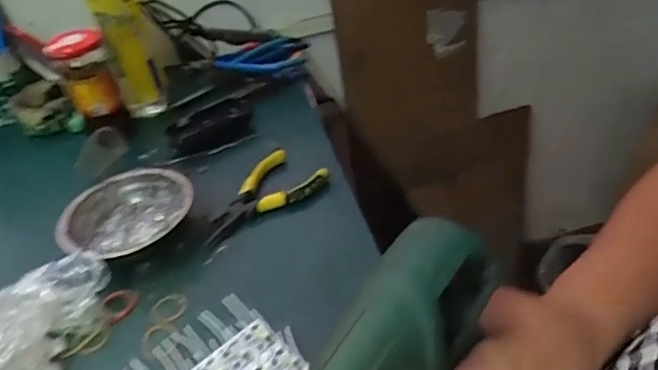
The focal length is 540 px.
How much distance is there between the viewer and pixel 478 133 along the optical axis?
2.953 feet

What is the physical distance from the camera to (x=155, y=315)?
46.7 cm

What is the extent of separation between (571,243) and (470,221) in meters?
0.195

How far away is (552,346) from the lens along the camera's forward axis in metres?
0.225

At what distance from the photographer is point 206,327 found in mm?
443

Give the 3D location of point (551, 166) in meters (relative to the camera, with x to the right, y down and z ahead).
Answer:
(0.427, -0.036, 1.027)

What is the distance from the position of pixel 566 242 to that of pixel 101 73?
0.869 m

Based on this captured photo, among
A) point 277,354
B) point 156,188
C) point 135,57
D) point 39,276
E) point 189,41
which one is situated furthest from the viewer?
point 189,41

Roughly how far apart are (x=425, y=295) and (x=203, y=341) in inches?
11.50

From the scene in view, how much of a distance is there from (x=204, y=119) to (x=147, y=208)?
15.2 cm

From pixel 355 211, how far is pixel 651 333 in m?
0.313

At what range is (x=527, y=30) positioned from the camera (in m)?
0.799

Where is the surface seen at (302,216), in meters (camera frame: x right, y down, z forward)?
(-0.026, 0.032, 0.540)

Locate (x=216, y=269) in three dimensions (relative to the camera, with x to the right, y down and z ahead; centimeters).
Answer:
(-10.6, 7.9, 50.2)

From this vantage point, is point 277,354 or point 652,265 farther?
point 277,354

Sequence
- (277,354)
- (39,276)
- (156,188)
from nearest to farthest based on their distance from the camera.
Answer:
(277,354) → (39,276) → (156,188)

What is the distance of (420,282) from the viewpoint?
0.636ft

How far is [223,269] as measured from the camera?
0.501 metres

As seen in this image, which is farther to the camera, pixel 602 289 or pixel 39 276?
pixel 39 276

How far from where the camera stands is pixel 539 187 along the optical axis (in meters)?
1.069

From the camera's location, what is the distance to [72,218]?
0.531m

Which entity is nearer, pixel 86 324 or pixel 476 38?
pixel 86 324

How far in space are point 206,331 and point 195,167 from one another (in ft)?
0.792
